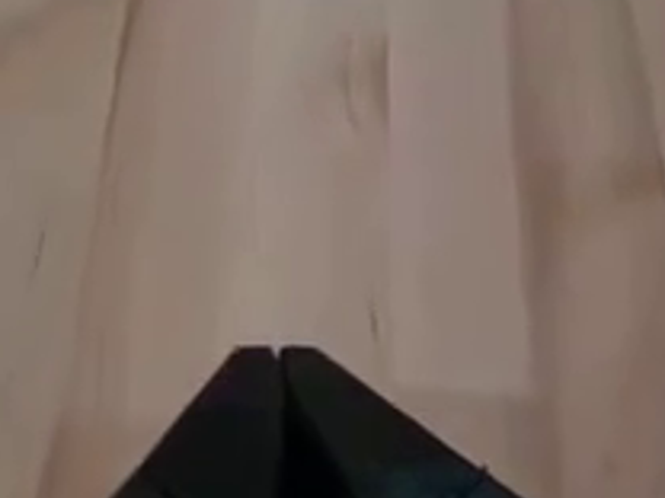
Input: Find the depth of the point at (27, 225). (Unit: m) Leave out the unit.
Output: 0.305
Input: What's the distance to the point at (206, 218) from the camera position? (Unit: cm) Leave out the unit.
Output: 31.8
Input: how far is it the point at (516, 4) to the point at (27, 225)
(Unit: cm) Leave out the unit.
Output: 19.7
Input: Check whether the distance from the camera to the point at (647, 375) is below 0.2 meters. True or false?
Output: False
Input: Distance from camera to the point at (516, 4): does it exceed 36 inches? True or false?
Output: False
